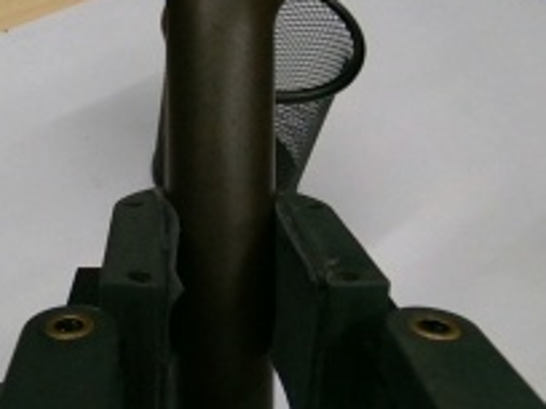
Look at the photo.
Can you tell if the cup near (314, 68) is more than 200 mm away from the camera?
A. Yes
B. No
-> A.
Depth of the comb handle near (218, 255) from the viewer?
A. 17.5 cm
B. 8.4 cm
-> B.
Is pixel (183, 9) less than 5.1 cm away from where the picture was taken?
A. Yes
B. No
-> B.
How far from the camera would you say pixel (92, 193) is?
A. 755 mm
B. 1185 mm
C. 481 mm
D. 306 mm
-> D.
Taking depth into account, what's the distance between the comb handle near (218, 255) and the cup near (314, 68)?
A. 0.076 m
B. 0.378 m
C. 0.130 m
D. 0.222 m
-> D.
